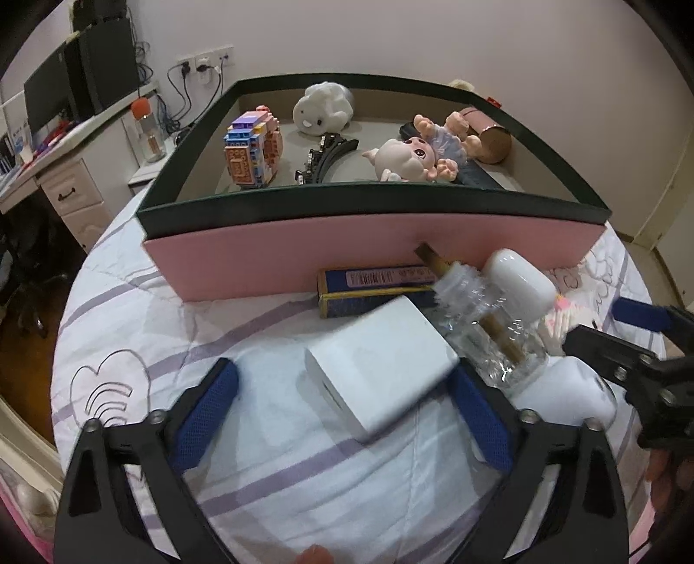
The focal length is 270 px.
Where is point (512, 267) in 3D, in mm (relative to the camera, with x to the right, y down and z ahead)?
(79, -8, 104)

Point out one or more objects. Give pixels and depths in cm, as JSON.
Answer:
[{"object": "striped bedspread", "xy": [269, 477], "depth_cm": 8.0}, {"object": "white rectangular charger block", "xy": [382, 369], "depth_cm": 9.1}]

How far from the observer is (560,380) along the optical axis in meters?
0.064

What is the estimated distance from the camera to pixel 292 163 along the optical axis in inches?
7.66

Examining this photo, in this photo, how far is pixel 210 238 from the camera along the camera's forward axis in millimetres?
94

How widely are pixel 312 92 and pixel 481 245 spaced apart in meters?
0.191

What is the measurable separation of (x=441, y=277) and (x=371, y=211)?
0.122 ft

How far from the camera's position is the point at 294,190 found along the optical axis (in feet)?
0.284

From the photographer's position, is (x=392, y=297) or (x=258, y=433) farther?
(x=392, y=297)

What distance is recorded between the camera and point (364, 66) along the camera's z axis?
764 mm

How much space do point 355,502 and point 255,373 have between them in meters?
0.067

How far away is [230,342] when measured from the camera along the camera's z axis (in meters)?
0.112

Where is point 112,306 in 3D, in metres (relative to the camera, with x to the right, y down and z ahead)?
(-0.135, 0.013, 0.115)

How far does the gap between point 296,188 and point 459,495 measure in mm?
135

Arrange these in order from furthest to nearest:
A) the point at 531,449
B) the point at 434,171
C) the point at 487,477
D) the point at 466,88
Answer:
the point at 466,88
the point at 434,171
the point at 487,477
the point at 531,449

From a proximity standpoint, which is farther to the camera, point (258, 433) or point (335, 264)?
point (335, 264)

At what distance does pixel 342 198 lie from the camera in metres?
0.091

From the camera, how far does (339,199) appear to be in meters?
0.091
